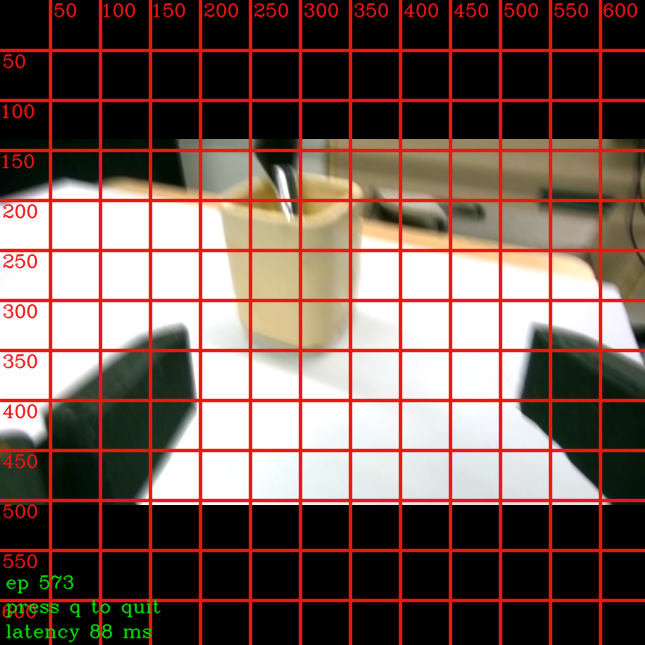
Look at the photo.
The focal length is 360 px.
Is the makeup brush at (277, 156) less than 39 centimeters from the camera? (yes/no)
Yes

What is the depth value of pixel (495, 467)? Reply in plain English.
The camera is 20.2 centimeters from pixel (495, 467).

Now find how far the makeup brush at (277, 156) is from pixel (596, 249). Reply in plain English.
The distance is about 182.7 centimeters.

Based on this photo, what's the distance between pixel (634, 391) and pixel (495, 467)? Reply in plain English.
Close to 16.1 centimeters.

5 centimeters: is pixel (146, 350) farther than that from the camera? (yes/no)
Yes

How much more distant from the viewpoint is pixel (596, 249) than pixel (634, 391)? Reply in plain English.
Around 150.7 centimeters deeper.

